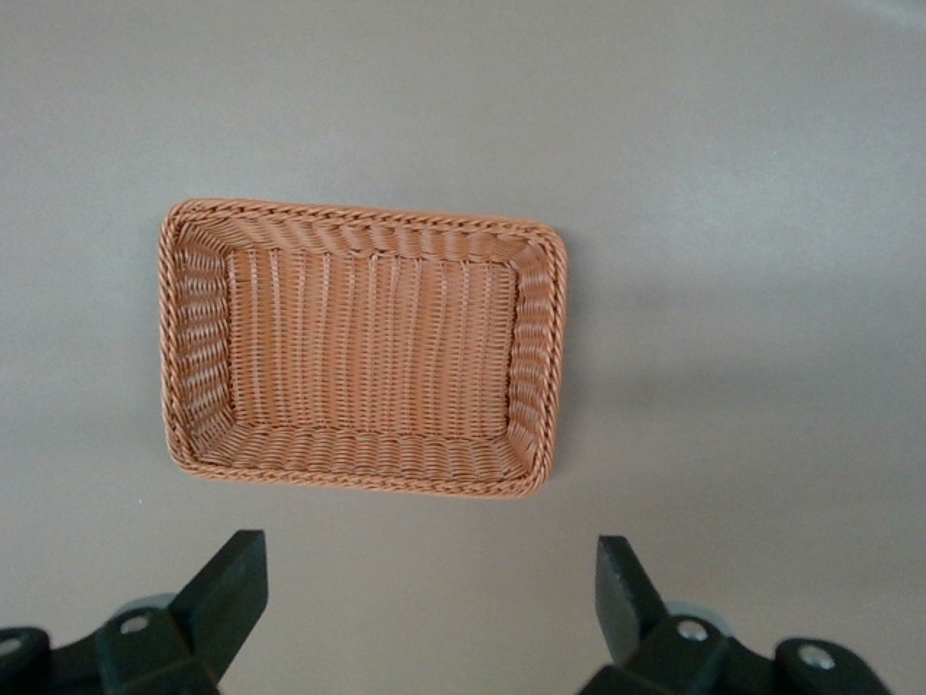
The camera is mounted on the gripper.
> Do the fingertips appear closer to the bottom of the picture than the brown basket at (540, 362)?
yes
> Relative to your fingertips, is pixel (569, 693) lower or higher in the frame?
lower
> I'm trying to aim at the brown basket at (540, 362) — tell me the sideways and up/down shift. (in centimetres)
7.4 right, 2.5 up
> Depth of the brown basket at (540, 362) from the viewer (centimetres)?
49.6
